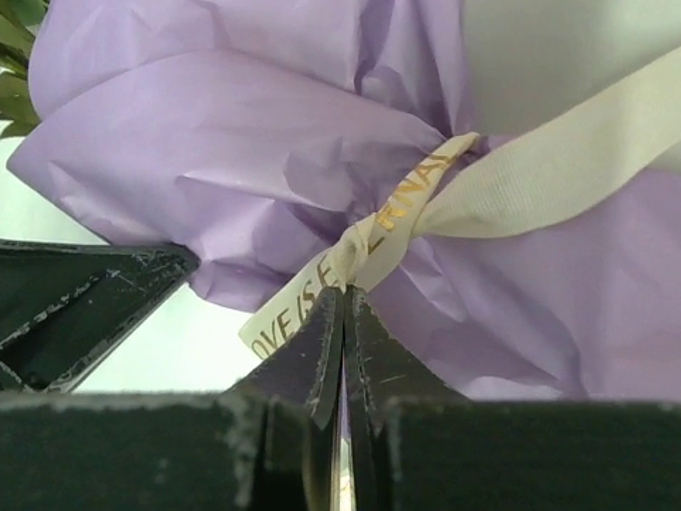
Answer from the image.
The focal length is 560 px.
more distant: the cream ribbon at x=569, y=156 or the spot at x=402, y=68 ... the spot at x=402, y=68
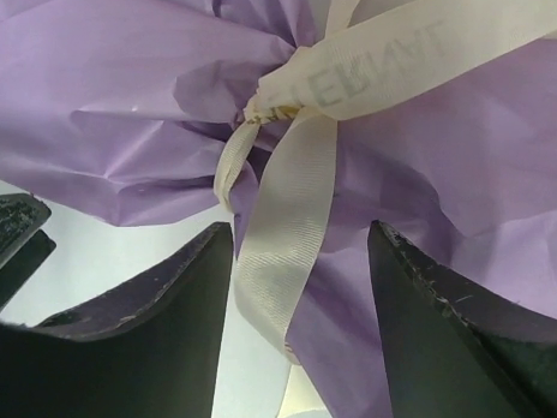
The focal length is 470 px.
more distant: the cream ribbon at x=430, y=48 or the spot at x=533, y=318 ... the cream ribbon at x=430, y=48
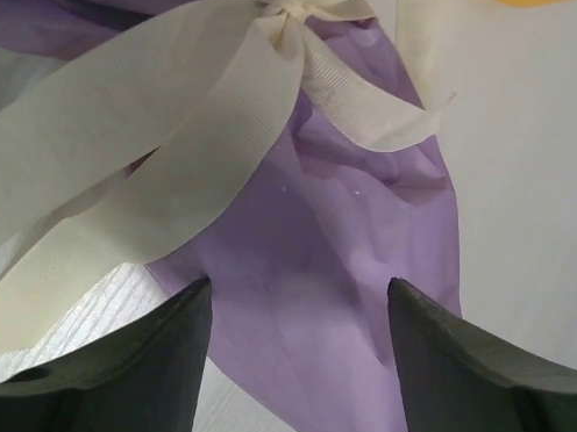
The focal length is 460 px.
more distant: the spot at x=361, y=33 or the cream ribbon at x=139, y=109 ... the spot at x=361, y=33
